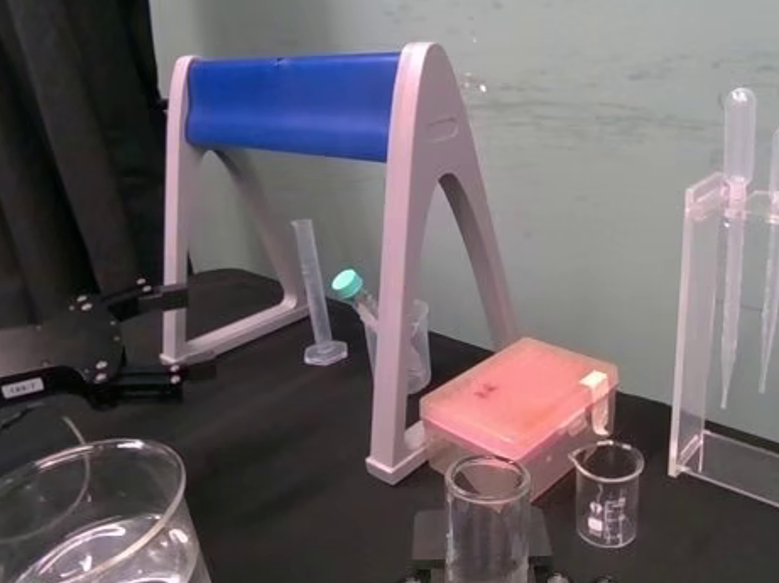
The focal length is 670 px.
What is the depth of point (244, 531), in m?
0.422
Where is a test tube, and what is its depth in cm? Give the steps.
Location: (487, 572)
Endpoints: (447, 560), (528, 561)
Apparent size = sqrt((528 - 447)**2 + (561 - 560)**2) = 81 px
Actual size ~ 1.7 cm
Depth = focal length * actual size / apparent size = 670 * 1.7 / 81 = 14.1 cm
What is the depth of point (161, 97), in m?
1.269
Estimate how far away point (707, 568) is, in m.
0.359
